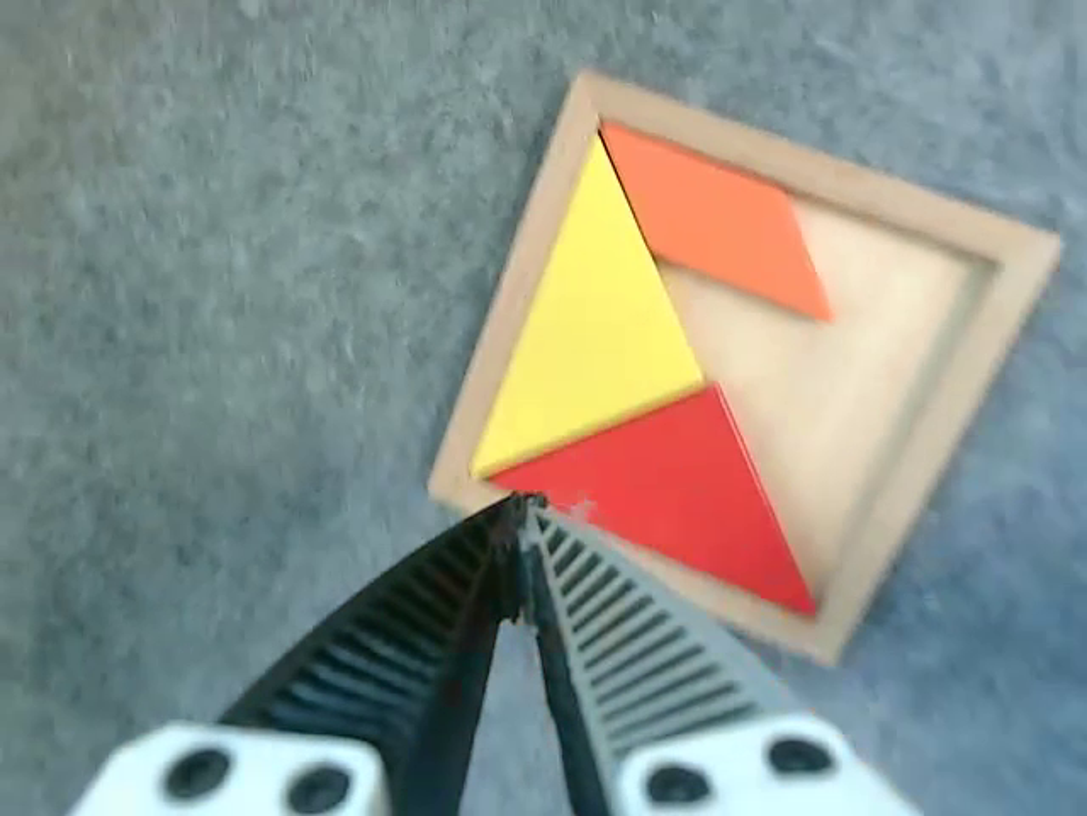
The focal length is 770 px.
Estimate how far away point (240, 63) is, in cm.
21.9
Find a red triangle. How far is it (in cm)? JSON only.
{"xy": [671, 487], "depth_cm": 20.6}
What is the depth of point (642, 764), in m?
0.07
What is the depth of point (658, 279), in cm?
19.8
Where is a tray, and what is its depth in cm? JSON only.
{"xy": [931, 442], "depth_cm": 19.9}
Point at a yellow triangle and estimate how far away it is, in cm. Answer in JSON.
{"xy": [586, 351], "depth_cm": 20.4}
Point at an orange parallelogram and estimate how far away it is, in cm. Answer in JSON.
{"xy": [714, 223], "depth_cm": 19.5}
